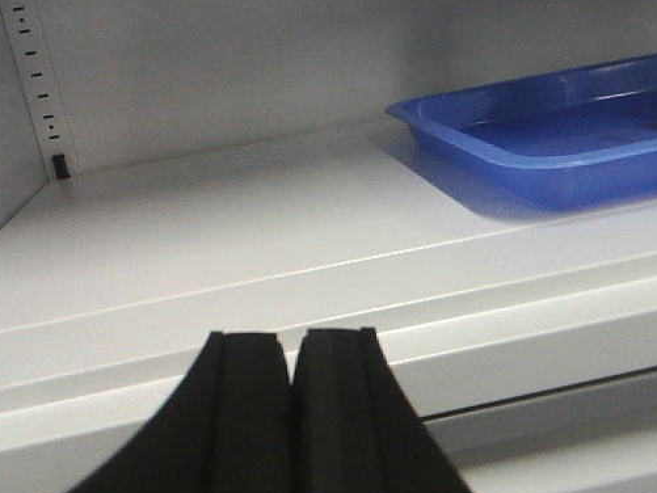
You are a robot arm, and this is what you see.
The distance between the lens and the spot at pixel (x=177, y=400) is 0.092 meters.
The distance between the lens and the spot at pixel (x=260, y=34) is 0.608 meters.
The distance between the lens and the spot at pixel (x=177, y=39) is 0.595 meters.
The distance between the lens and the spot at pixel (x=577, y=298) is 0.264 meters.
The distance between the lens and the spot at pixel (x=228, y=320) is 0.272 meters.
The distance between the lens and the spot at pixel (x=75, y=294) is 0.324 meters.
